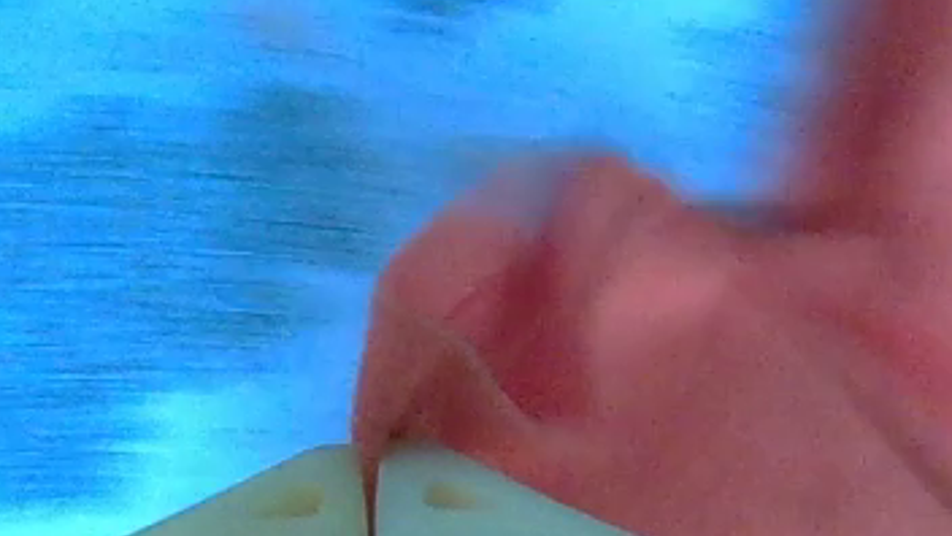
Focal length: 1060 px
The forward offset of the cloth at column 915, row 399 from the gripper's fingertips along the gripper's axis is eight centimetres.
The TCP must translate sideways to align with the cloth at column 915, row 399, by ten centimetres to the right.
